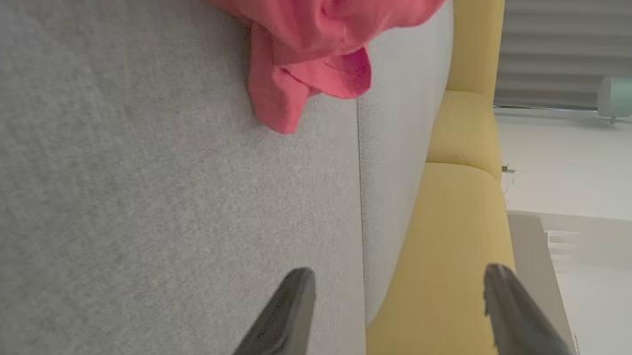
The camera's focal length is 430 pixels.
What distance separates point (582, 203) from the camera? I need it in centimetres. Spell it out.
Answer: One hundred ninety-three centimetres
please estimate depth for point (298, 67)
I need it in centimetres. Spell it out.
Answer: Twenty centimetres
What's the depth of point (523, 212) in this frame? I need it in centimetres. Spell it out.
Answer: One hundred ninety centimetres
